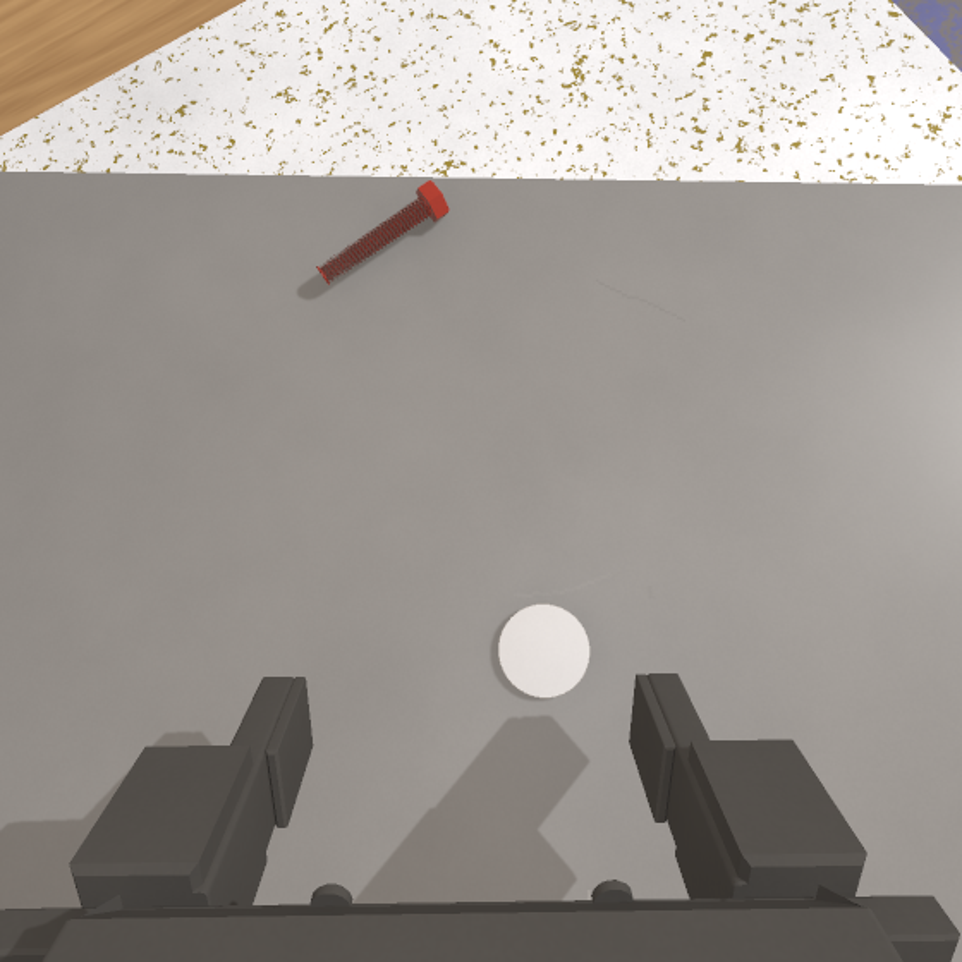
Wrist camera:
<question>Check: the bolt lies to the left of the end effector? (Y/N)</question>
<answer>Y</answer>
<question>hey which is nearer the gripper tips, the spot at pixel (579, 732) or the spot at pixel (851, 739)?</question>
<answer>the spot at pixel (579, 732)</answer>
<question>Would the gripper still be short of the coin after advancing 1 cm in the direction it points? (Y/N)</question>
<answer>Y</answer>
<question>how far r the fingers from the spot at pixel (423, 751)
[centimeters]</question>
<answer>3.0 cm</answer>
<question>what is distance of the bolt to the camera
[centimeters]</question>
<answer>17.5 cm</answer>
